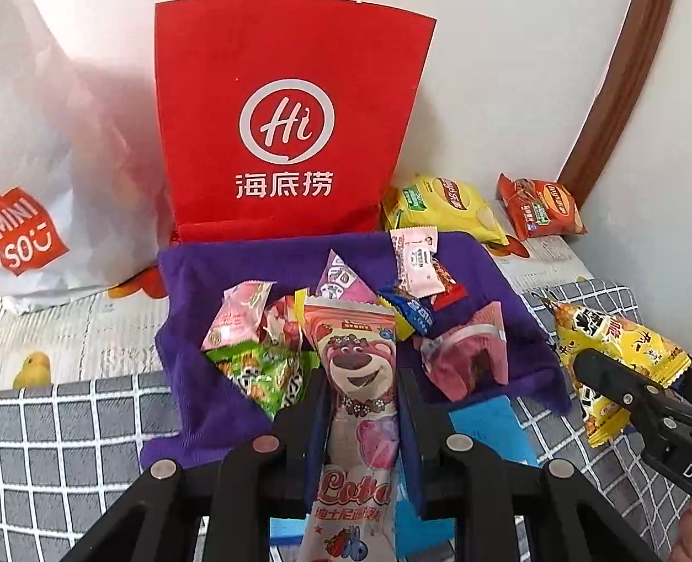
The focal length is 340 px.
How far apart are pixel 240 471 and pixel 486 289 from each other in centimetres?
35.4

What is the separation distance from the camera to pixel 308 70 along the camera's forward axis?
0.790 ft

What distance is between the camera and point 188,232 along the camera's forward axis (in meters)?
0.326

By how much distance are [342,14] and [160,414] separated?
0.348 m

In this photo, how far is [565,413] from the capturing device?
280 mm

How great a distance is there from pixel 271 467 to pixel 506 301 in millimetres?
337

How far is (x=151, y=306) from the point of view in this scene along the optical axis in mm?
303

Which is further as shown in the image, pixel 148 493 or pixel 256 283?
pixel 256 283

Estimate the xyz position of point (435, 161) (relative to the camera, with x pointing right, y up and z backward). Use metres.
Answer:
(0.136, 0.185, -0.490)

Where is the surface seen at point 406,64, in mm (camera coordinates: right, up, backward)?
(51, 190, -250)

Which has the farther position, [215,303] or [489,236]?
[489,236]

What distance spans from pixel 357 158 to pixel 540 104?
388 millimetres

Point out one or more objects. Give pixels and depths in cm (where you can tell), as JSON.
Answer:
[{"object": "white Miniso plastic bag", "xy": [19, 170]}, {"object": "long pink bear snack packet", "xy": [358, 440], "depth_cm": 9.3}, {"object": "purple towel", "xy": [212, 407], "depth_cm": 22.4}, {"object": "red paper bag", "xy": [289, 131], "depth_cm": 28.1}]

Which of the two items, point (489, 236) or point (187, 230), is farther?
point (489, 236)

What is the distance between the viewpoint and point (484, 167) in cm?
52.6

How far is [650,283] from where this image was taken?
441mm

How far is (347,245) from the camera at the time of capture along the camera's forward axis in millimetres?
363

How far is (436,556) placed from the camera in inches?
7.28
